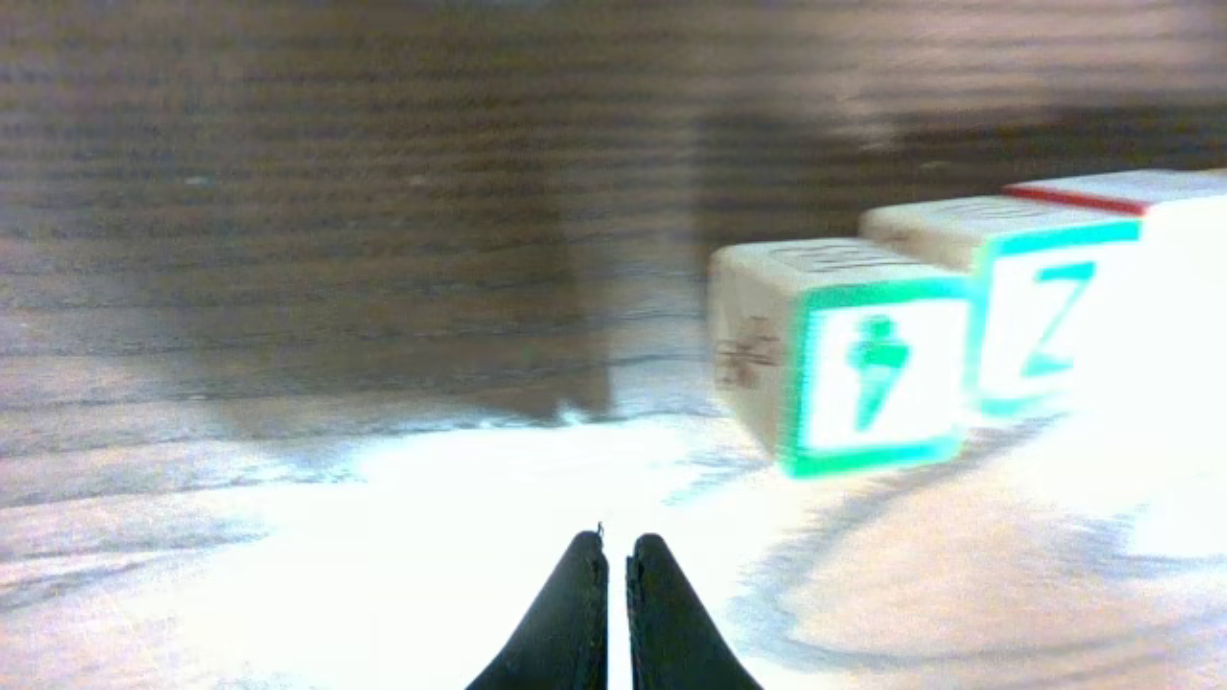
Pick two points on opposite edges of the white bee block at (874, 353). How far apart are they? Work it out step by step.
Real span ≈ 3.9 cm
Edges: (716, 363), (965, 348)
Apparent span = √((965 − 716)² + (363 − 348)²) = 249 px
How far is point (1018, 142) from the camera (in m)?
0.118
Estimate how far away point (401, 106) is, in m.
0.093
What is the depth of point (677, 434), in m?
0.122
